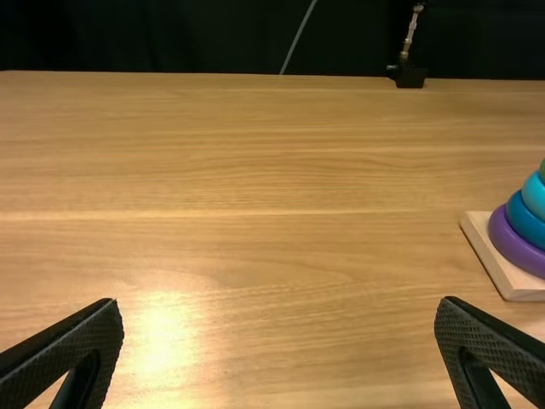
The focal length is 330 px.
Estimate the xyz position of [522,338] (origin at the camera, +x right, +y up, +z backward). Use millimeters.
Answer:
(47, -26, -63)

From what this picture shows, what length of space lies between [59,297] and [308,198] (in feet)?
0.736

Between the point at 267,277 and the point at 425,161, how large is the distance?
25.2 centimetres

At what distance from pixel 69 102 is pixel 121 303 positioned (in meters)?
0.365

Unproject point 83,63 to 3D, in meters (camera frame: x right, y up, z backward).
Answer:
(-0.403, 0.292, -0.691)

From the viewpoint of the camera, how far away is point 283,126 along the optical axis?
44.3 cm

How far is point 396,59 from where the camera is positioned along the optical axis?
60.8cm

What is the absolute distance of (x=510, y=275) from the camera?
0.250 m

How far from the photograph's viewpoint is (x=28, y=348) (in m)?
0.061

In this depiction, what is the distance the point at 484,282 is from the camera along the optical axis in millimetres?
264

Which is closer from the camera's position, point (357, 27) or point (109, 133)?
point (109, 133)

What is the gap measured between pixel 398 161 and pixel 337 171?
0.263 feet

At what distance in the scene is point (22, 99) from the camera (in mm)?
471

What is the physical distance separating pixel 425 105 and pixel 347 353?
43.2 centimetres

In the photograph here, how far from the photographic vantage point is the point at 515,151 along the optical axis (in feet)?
1.386

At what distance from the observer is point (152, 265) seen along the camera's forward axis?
0.263 m

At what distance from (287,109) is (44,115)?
1.074 ft

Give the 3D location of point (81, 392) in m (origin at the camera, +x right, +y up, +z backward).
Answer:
(-0.039, -0.038, -0.066)

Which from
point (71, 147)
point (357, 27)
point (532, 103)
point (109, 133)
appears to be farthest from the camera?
point (357, 27)

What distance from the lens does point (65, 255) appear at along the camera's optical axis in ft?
0.873

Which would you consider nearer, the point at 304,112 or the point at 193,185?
the point at 193,185

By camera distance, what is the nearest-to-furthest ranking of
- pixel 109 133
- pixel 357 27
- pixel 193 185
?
pixel 193 185 < pixel 109 133 < pixel 357 27

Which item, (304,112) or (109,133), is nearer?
(109,133)
